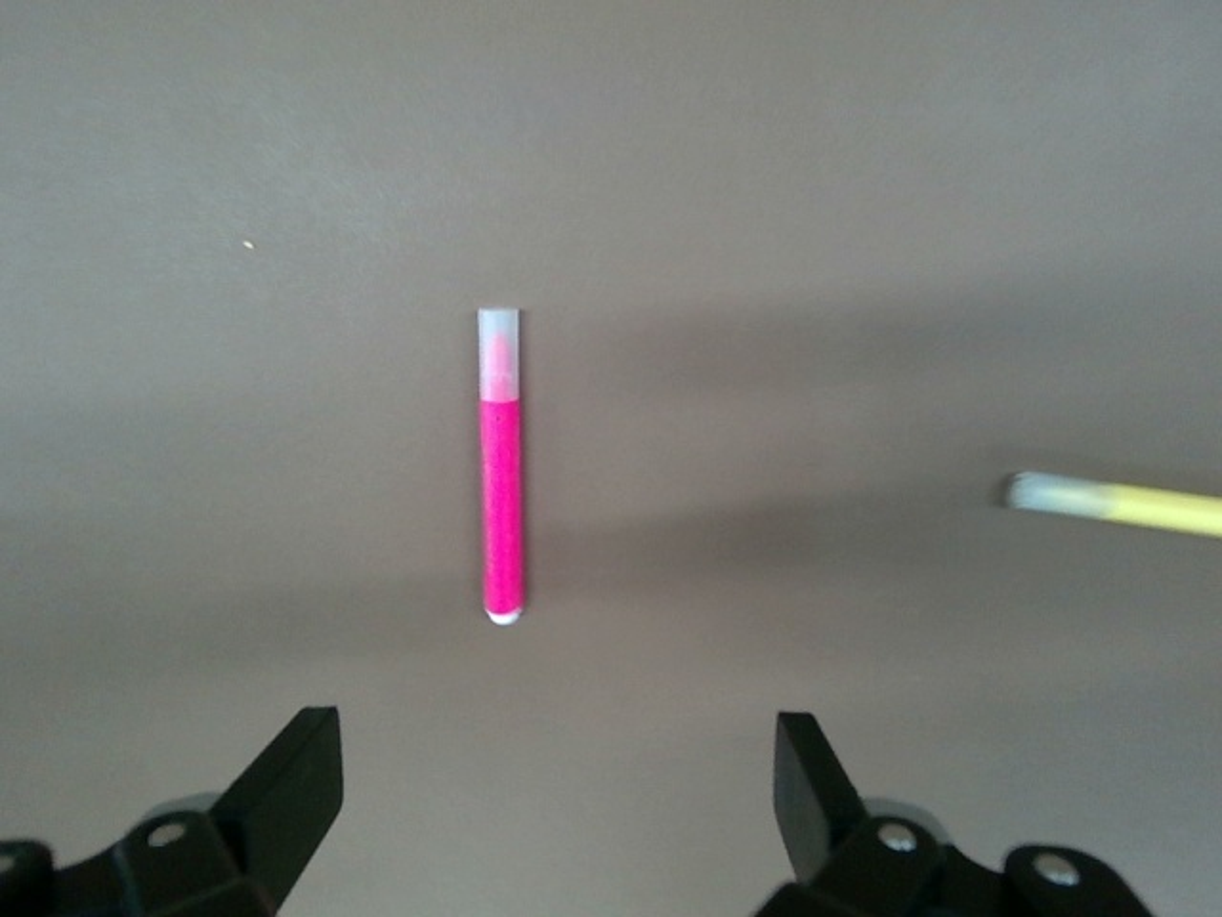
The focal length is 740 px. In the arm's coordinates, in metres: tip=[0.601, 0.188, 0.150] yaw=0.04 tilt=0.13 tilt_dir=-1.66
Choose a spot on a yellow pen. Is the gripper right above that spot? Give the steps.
Yellow pen: pixel (1117, 501)
Spot straight below the gripper: (592, 512)
Gap right in the picture ≈ 0.218 m
Gap up in the picture ≈ 0.004 m
Picture right, in the arm's axes = (cos(yaw), sin(yaw)) = (cos(0.04), sin(0.04)) = (0.999, 0.040)
Picture up, in the arm's axes = (-sin(yaw), cos(yaw)) = (-0.040, 0.999)
Move = gap right × picture right + gap up × picture up = 0.218 × (0.999, 0.040) + 0.004 × (-0.040, 0.999) = (0.218, 0.013) m
Target = tip + move = (0.601, 0.188) + (0.218, 0.013) = (0.819, 0.201) m
Length of the move = √(0.218² + 0.013²) = 0.218 m
Lined up (within 0.02 m)? 0.218 ≥ 0.02, so no
